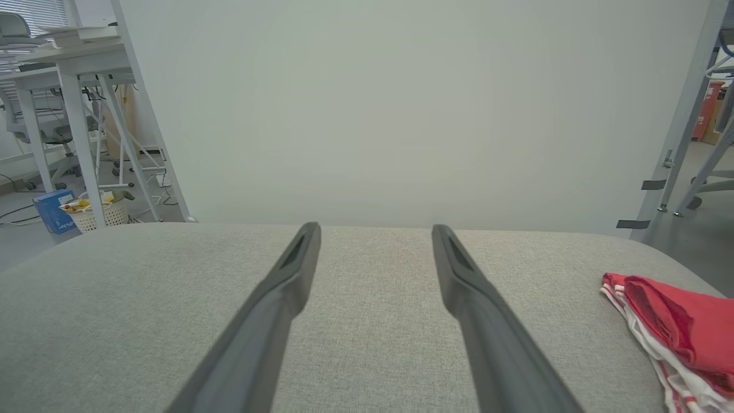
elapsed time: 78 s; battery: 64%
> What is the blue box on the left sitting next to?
A pale woven basket
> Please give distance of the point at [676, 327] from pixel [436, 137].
About 47.6 cm.
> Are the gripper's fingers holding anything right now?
No, there is nothing between the fingers.
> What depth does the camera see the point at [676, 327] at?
About 22.2 cm.
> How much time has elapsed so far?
78 seconds have elapsed.
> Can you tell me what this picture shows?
Two gripper fingers reach over a grey, fabric-like surface with folded red and white cloth on the right, a plain pale panel behind it, and desks and office clutter in the background.
